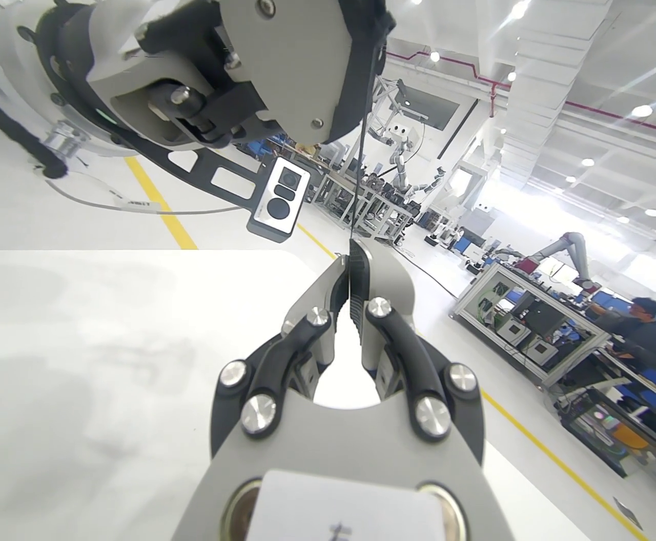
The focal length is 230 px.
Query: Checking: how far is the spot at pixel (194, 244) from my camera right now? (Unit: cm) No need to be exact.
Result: It's 159 centimetres away.
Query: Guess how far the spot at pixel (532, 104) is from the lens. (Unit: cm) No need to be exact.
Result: Roughly 428 centimetres.
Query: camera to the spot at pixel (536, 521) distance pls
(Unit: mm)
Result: Depth: 359 millimetres.
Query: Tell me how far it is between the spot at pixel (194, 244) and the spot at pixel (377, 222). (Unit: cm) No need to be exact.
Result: approx 311 centimetres
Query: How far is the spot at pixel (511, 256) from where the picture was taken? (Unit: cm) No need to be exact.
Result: Roughly 412 centimetres.
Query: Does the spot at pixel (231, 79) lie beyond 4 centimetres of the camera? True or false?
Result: True.
